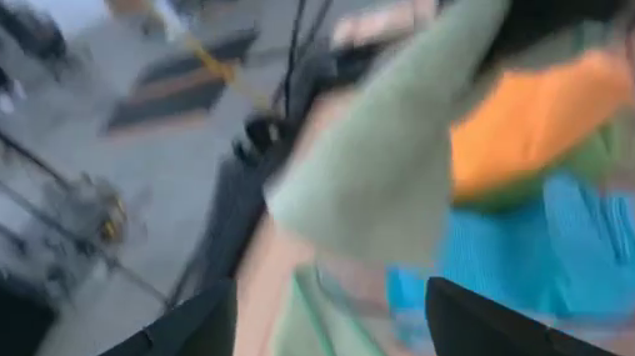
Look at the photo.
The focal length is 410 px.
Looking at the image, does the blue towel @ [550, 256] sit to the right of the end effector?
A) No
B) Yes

B)

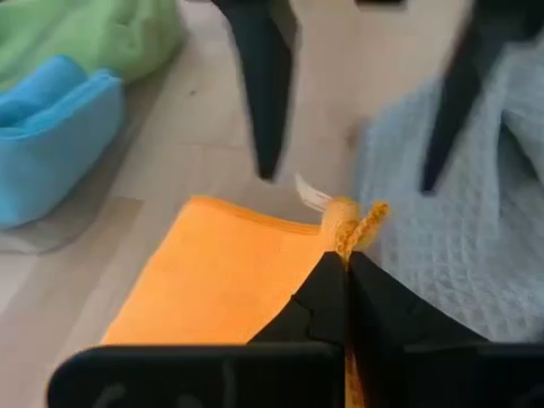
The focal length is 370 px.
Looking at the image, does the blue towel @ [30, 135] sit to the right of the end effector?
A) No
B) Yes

A)

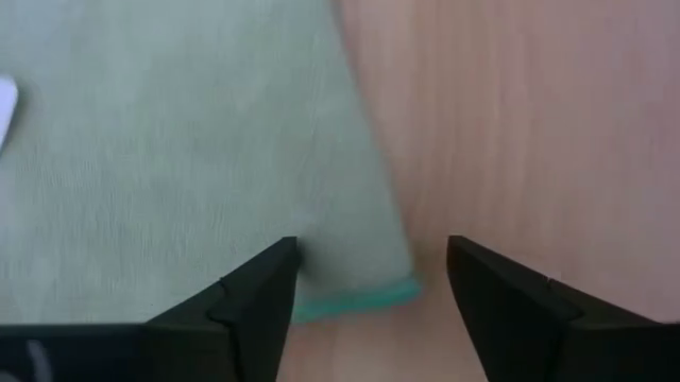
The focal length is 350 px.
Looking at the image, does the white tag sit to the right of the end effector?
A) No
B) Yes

A)

